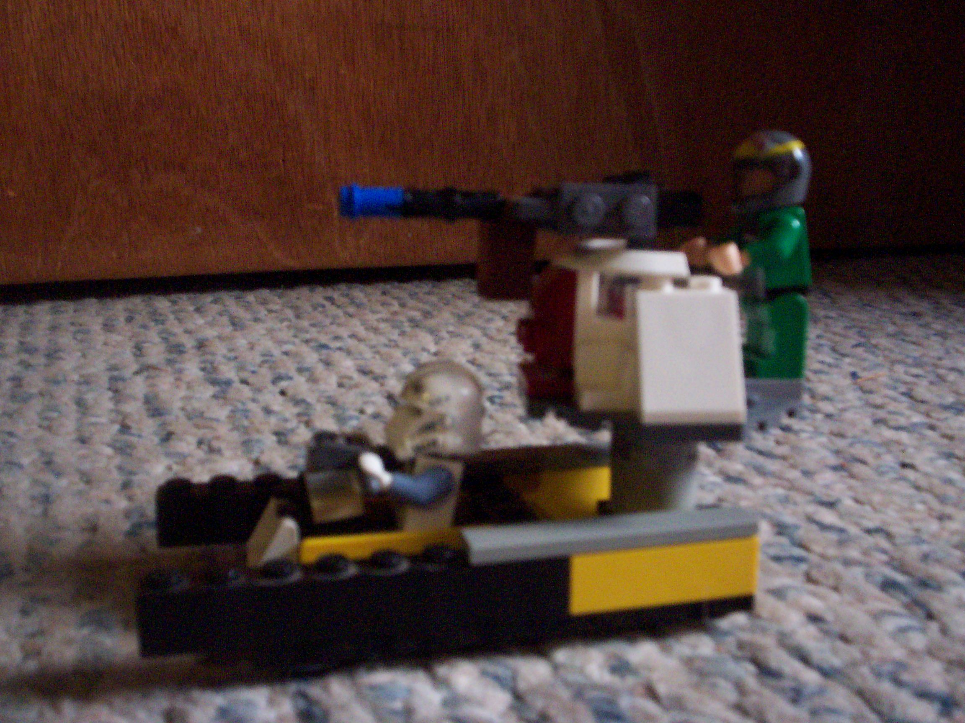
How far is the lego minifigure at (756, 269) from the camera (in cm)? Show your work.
Opposite edges: (759, 131), (759, 378)
Real size ≈ 4.3 cm
Size in pixels = 378 - 131 = 247 px
Focal length ≈ 1000 px
Depth = focal length · real size / size in pixels = 1000 · 4.3 / 247 = 17.4 cm
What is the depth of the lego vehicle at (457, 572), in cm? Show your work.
Opposite edges: (139, 584), (756, 522)
Real size ≈ 10.9 cm
Size in pixels = √((756 - 139)² + (584 - 522)²) = 620 px
Depth = focal length · real size / size in pixels = 1000 · 10.9 / 620 = 17.6 cm
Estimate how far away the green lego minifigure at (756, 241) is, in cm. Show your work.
Opposite edges: (762, 130), (761, 379)
Real size ≈ 4.4 cm
Size in pixels = √((762 - 761)² + (379 - 130)²) = 249 px
Depth = focal length · real size / size in pixels = 1000 · 4.4 / 249 = 17.7 cm
